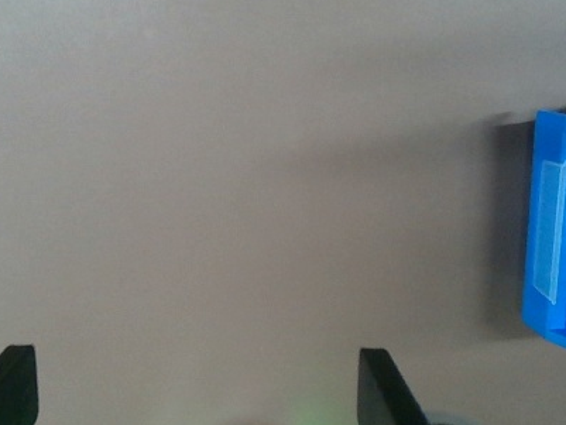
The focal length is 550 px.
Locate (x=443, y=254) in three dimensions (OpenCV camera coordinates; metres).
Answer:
(0.184, 0.048, 0.653)

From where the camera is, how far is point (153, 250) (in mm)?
626

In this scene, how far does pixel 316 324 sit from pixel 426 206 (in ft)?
0.619

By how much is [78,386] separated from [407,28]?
0.570 meters

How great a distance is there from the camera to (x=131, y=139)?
583 millimetres

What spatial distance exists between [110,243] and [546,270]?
1.576 ft

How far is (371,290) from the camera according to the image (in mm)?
661

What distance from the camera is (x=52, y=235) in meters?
0.610

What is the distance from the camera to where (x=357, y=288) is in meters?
0.659

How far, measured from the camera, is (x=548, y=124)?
0.580 m

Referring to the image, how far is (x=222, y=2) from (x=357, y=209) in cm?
27.0

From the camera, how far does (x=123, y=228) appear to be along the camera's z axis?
615 mm

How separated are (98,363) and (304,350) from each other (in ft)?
0.830

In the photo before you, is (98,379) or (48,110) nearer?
(48,110)

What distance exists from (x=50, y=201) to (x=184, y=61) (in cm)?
21.9

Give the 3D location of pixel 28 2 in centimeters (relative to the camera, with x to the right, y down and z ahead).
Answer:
(-26.2, -21.7, 52.9)

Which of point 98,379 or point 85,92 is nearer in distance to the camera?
point 85,92

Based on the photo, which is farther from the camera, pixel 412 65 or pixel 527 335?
pixel 527 335

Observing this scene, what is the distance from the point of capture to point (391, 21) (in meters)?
0.567

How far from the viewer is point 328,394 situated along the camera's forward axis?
703mm

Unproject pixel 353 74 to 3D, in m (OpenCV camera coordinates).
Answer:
(0.074, -0.147, 0.581)
